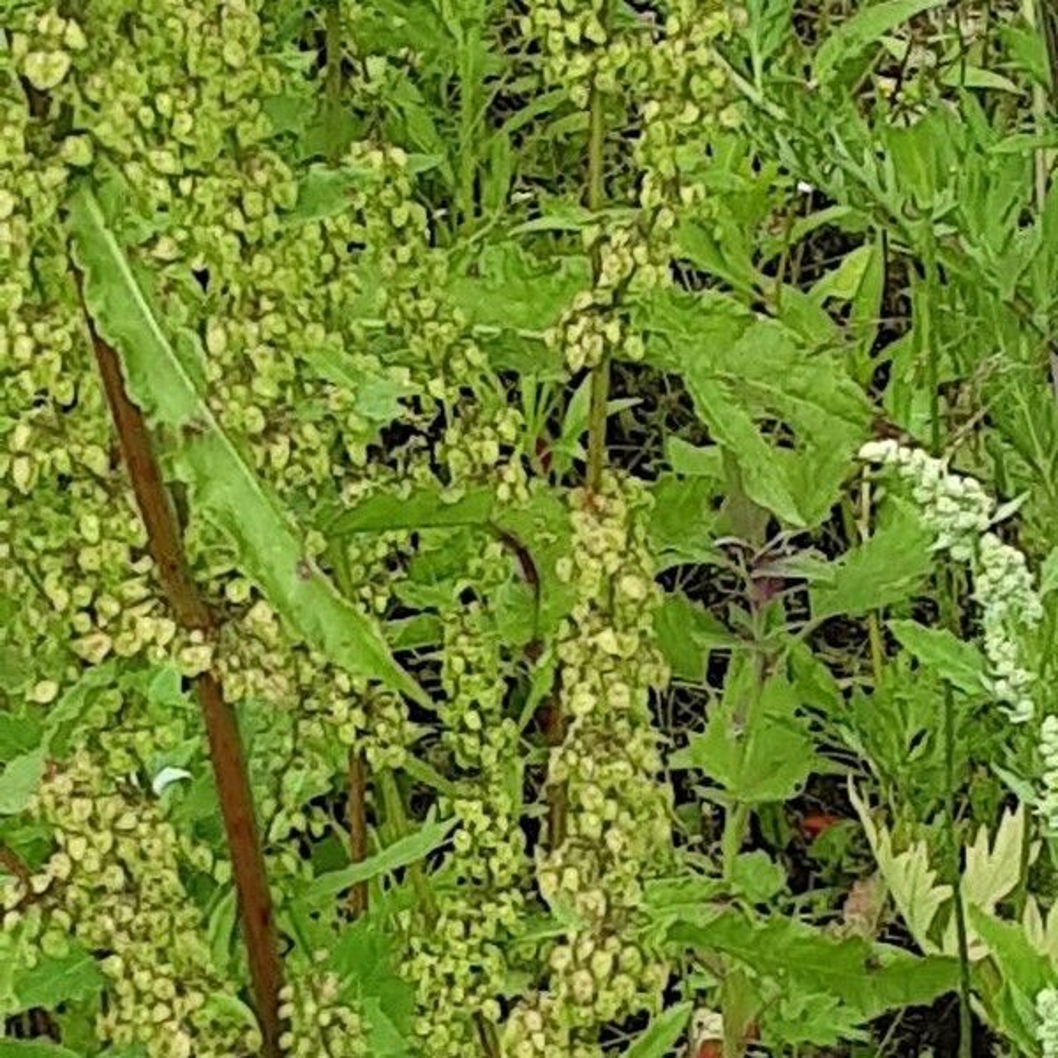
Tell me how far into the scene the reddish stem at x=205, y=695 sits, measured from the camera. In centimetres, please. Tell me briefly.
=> Estimated at 63.9 cm.
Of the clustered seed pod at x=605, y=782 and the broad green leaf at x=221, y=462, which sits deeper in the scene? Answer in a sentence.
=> I think the clustered seed pod.
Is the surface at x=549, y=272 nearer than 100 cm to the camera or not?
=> Yes
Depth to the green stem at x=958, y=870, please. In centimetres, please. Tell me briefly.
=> 76.9 cm or so.
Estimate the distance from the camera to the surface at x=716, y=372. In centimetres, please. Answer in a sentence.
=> The depth is 67.5 cm.
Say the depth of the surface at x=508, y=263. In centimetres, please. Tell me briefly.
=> Around 68.4 cm.
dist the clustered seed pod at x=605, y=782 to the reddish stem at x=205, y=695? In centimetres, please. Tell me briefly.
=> Approximately 7.7 cm.
